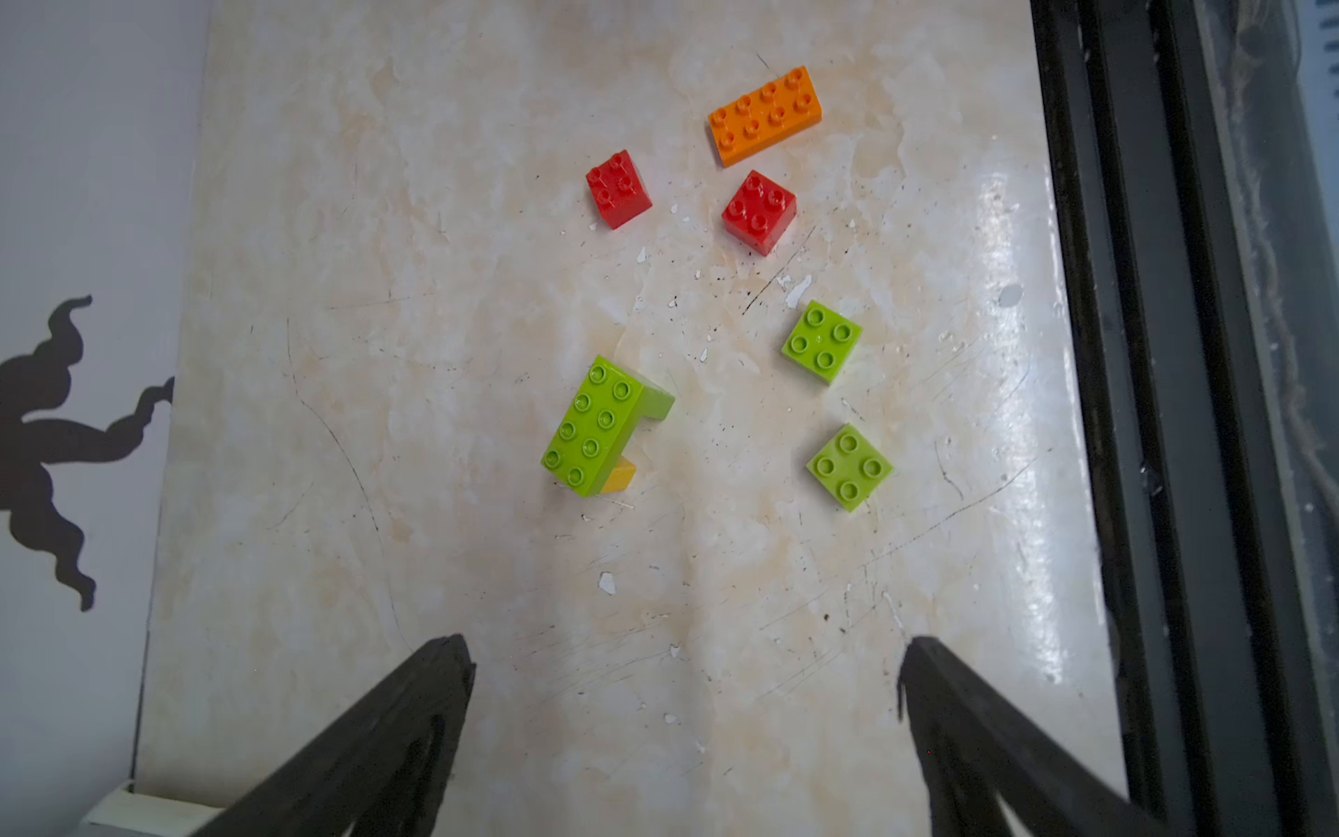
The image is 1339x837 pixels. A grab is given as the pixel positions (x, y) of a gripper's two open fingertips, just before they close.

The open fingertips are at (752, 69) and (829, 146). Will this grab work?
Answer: Yes

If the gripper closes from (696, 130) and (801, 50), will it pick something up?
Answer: No

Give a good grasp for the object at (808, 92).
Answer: [[751, 83], [778, 159]]

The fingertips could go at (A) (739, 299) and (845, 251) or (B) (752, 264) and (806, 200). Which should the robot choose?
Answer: B

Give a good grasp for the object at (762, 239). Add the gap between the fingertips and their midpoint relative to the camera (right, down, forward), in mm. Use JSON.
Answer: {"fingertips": [[725, 196], [797, 242]], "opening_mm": 54, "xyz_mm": [52, -104, 284]}

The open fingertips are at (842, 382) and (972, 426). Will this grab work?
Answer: No

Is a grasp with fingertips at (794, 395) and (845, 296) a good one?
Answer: Yes

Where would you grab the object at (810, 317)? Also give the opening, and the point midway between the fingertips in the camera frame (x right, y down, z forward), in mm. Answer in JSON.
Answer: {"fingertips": [[780, 322], [863, 374]], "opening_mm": 54, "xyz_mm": [84, -29, 266]}

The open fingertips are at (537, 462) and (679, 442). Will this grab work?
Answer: Yes

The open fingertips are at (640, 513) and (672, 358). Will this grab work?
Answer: No

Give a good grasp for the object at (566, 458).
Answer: [[600, 511], [626, 348]]

